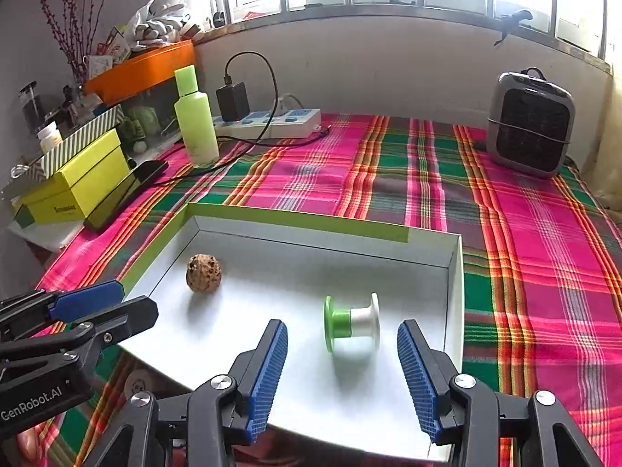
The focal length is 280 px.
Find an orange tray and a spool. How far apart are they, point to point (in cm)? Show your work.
Orange tray: at (151, 68), depth ≈ 36.7 cm
Spool: at (340, 322), depth ≈ 16.1 cm
Offset across the image ≈ 54.4 cm
Depth offset = 36.7 - 16.1 = 20.6 cm
Total distance = sqrt(offset across the image^2 + depth offset^2) = sqrt(54.4^2 + 20.6^2) = 58.2 cm
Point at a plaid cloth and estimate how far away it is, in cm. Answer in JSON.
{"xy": [560, 316], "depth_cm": 16.9}
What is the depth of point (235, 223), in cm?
23.9
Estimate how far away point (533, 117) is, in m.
0.259
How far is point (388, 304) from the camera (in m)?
0.191
